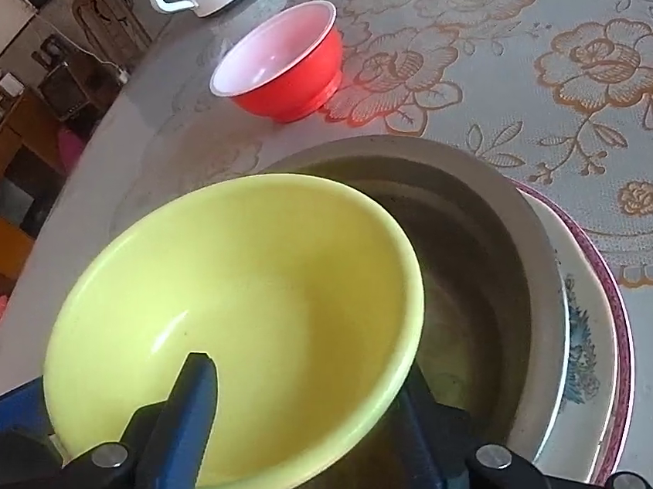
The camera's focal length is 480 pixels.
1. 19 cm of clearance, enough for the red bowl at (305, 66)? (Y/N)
Y
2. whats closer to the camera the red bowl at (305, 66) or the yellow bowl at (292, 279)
yellow bowl
